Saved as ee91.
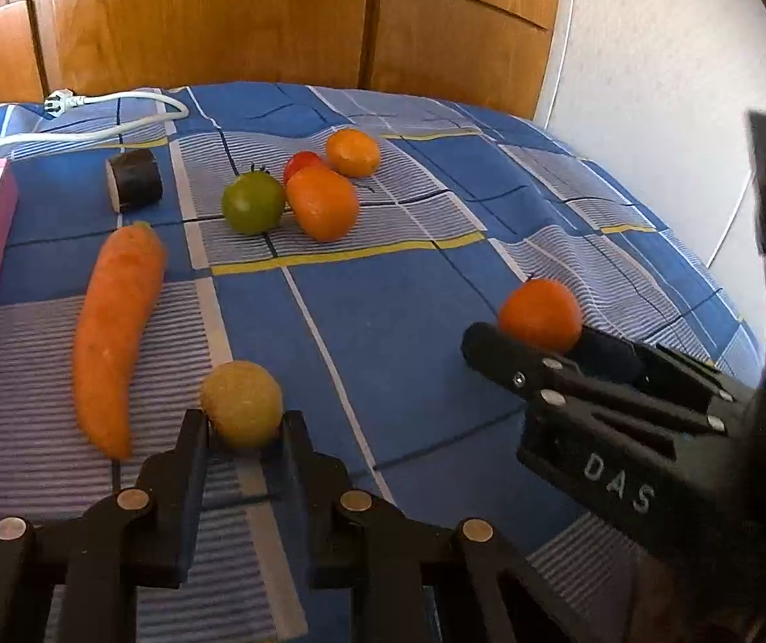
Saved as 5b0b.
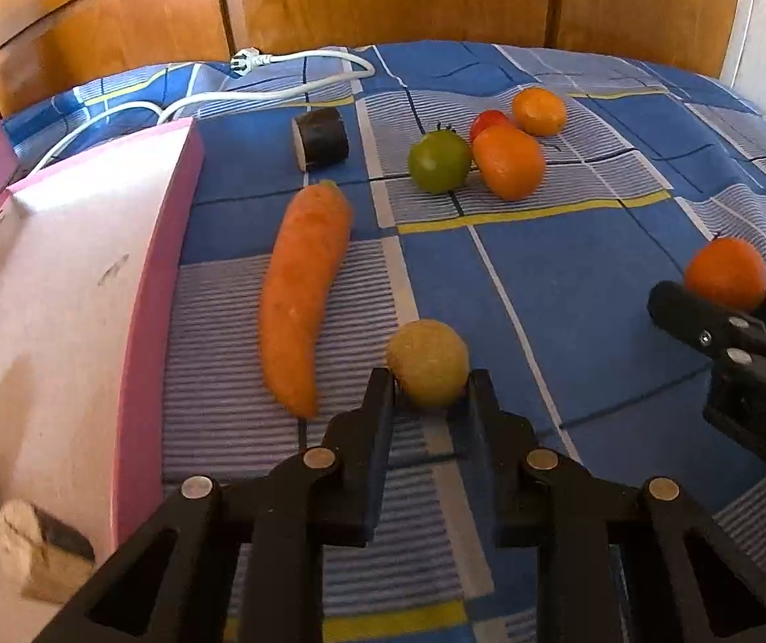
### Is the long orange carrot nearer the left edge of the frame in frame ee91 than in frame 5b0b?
yes

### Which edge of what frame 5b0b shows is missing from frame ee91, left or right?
left

